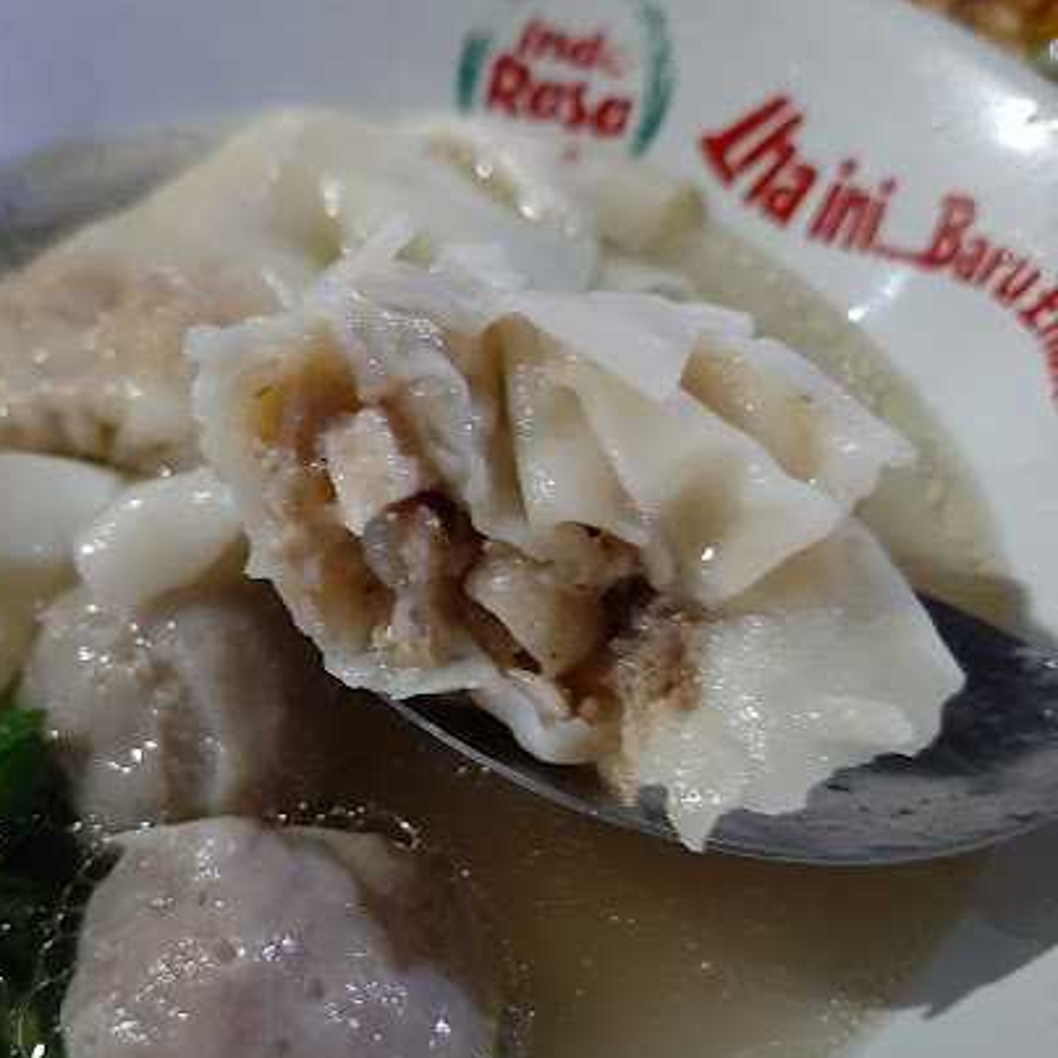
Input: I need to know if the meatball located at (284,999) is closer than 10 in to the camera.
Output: Yes.
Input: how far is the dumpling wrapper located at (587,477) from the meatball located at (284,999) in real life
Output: 1.8 in.
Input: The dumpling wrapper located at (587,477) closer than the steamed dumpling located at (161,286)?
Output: Yes.
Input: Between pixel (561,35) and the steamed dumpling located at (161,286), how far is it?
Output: 2.0 in.
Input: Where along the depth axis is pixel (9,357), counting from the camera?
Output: 9.4 in.
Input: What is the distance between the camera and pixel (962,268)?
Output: 9.0 in.
